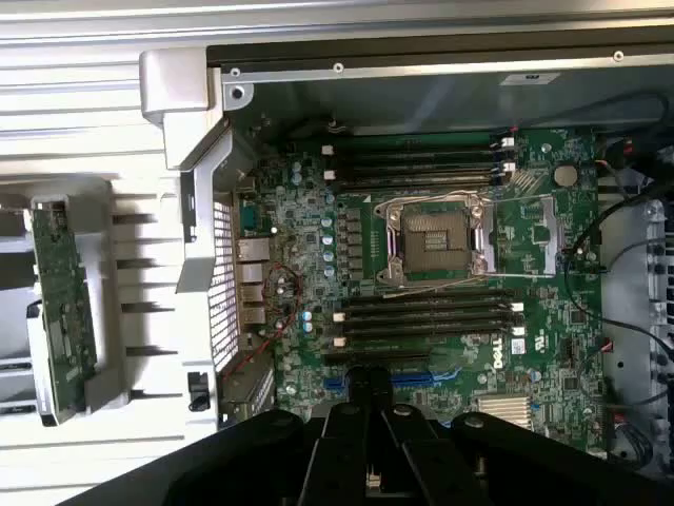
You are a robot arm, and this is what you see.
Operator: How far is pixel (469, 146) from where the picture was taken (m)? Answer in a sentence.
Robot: Relative to the camera, pixel (469, 146) sits at a depth of 0.348 meters.
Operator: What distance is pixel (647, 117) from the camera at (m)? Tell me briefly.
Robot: Looking through the camera, pixel (647, 117) is about 0.322 meters away.
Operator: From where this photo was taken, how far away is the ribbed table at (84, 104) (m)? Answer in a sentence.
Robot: From the lens, the ribbed table at (84, 104) is about 0.364 meters away.
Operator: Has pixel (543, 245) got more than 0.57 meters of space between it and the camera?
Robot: no
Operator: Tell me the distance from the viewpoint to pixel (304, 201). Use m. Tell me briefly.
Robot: Judging by eye, pixel (304, 201) is 0.351 meters from the camera.
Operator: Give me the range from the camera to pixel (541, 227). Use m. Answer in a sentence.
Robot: Seen from the camera, pixel (541, 227) lies at a depth of 0.352 meters.
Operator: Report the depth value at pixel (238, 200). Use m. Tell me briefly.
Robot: Along the camera's viewing axis, pixel (238, 200) is 0.337 meters out.
